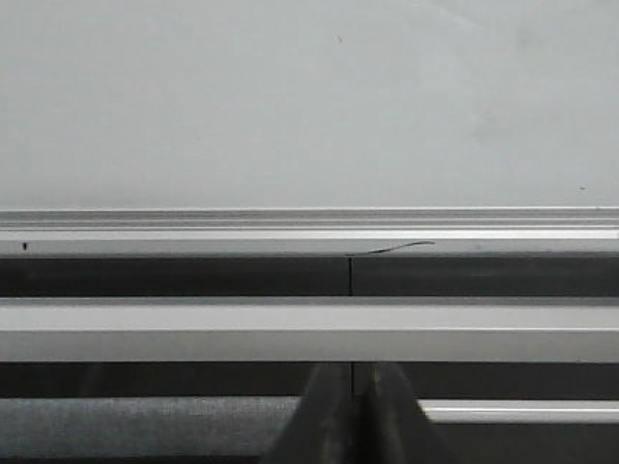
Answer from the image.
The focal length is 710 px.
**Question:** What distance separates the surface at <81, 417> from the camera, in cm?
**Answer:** I'd estimate 31.6 cm.

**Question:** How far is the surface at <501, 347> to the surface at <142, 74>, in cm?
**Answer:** Straight line: 16.8 cm.

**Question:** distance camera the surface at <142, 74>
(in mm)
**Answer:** The depth is 222 mm.

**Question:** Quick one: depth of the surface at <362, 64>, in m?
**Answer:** Maybe 0.214 m.

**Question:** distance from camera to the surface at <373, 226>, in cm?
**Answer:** It's about 24.9 cm away.

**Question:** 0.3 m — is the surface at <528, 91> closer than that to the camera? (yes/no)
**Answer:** yes

